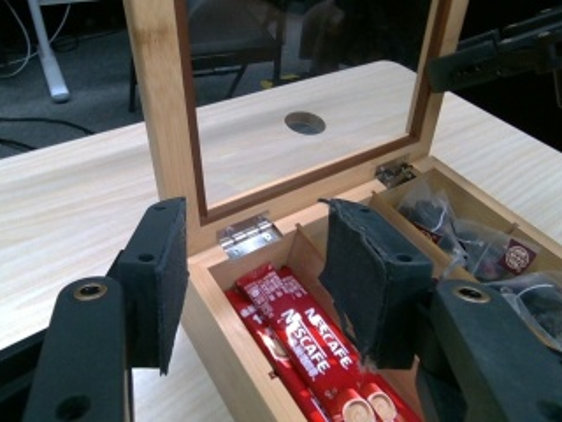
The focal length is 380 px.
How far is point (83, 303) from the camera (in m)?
0.066
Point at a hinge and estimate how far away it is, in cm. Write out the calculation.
Position in the image: (253, 232)
Endpoints: (243, 222), (254, 248)
Size in the image = √((254 − 243)² + (248 − 222)²) = 28 px
True size ≈ 1.7 cm
Depth = focal length × true size ÷ size in the image = 380 × 1.7 ÷ 28 = 23.1 cm
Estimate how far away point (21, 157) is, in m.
0.383
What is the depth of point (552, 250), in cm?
24.7
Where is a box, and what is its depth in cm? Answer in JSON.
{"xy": [348, 97], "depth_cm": 25.9}
